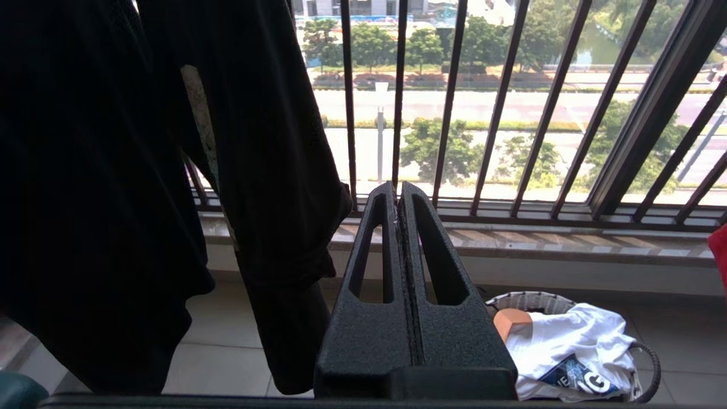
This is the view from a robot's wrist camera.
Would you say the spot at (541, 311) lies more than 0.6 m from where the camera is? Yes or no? Yes
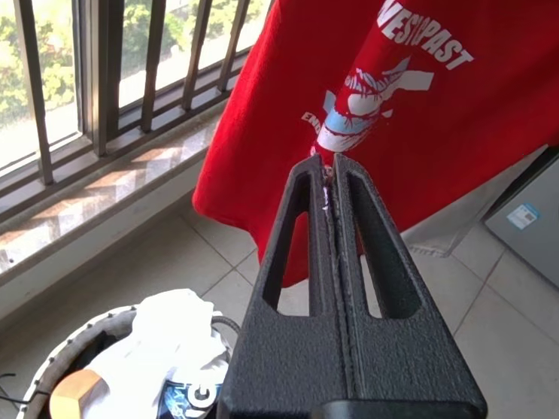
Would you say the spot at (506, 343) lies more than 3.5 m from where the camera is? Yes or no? No
